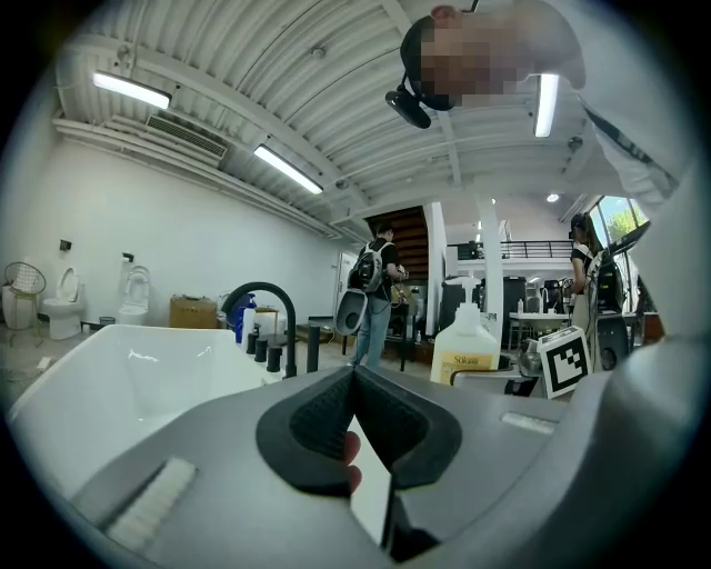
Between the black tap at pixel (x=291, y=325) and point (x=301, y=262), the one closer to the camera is the black tap at pixel (x=291, y=325).
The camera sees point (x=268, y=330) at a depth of 2.37 meters.
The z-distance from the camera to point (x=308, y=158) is 1.89 meters.
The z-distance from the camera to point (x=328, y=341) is 3.03 meters.
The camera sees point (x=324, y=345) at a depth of 2.89 meters.
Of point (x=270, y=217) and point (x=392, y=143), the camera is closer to point (x=392, y=143).
